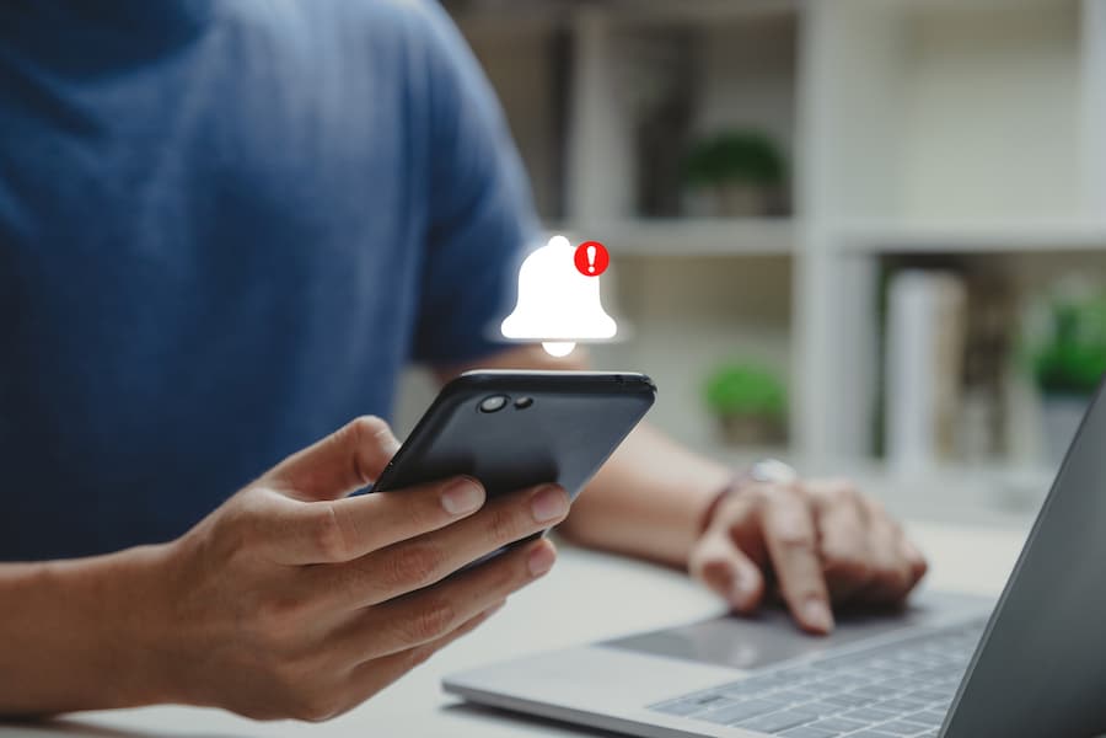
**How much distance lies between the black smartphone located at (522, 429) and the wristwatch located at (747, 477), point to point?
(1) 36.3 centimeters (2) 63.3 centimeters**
1

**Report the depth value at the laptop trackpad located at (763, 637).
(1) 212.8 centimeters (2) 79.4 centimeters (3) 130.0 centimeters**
2

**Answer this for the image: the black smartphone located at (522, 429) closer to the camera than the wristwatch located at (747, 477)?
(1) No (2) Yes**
2

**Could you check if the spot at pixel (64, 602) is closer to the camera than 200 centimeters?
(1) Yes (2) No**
1

